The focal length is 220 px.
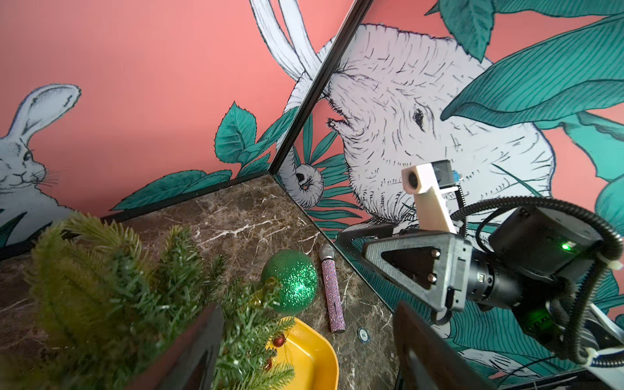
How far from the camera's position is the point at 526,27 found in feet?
1.496

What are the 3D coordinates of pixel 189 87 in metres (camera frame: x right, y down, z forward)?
(-0.253, -0.209, 0.446)

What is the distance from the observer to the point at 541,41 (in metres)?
0.452

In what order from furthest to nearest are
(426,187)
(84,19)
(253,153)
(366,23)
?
(253,153)
(366,23)
(84,19)
(426,187)

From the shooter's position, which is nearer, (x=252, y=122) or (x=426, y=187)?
(x=426, y=187)

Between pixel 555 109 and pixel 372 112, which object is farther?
pixel 372 112

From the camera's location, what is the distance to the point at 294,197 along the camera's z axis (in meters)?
0.935

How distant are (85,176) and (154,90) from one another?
0.205m

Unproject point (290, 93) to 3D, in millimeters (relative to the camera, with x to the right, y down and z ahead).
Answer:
(-68, -301, 688)

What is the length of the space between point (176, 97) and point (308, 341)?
565 mm

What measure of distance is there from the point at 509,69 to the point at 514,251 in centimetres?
47.4

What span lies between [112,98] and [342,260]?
2.335 ft

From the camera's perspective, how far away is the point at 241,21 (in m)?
0.436

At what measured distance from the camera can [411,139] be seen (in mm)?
635

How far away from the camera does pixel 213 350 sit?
8.7 centimetres

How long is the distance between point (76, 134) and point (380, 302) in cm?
84.8

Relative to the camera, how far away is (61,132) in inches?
13.48

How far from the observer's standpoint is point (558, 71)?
0.452 m

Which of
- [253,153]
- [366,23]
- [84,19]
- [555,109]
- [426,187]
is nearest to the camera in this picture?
[426,187]

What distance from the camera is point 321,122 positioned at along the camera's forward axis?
30.61 inches

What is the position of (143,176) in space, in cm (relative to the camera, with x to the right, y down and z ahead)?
(-39.3, -4.1, 50.3)

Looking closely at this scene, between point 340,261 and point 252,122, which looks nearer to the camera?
point 252,122

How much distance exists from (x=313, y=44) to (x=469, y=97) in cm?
42.6
